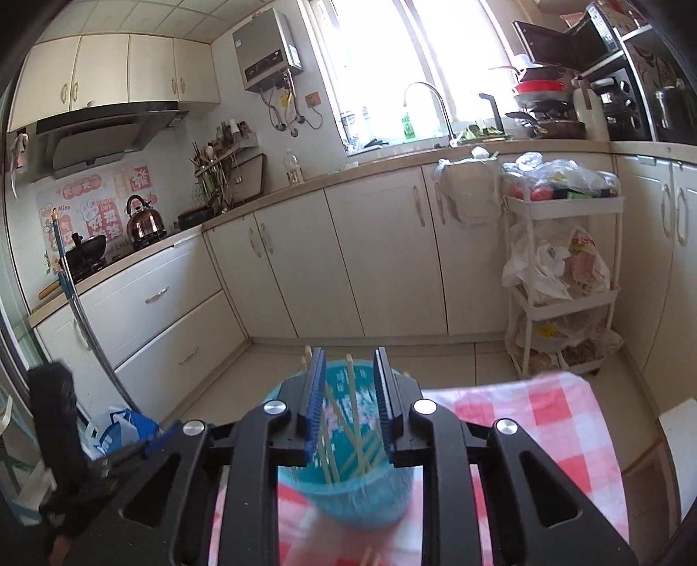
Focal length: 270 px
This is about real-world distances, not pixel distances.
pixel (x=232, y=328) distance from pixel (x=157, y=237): 0.7 meters
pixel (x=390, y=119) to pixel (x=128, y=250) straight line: 1.8 meters
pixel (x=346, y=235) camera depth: 1.0 meters
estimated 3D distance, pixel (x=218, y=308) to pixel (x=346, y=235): 0.8 meters
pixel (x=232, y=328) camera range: 1.4 meters
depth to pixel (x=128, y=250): 1.2 meters
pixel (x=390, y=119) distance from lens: 1.3 meters
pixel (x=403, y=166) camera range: 0.8 meters
